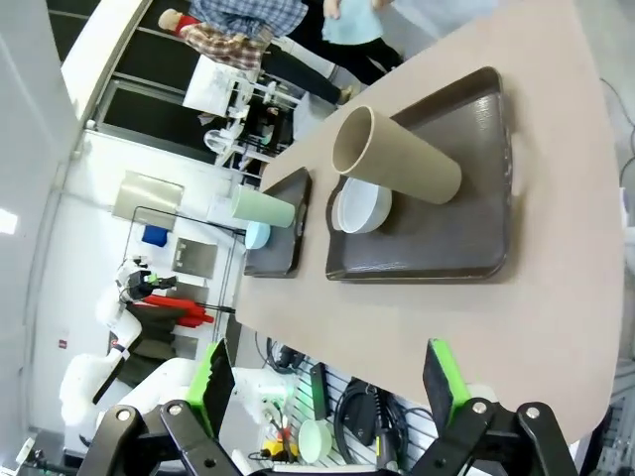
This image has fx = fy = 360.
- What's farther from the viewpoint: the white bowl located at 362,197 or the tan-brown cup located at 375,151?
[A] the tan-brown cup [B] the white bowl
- [B]
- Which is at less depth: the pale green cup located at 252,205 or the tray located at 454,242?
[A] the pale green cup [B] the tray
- [B]
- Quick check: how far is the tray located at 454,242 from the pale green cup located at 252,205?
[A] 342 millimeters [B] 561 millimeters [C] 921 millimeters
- [B]
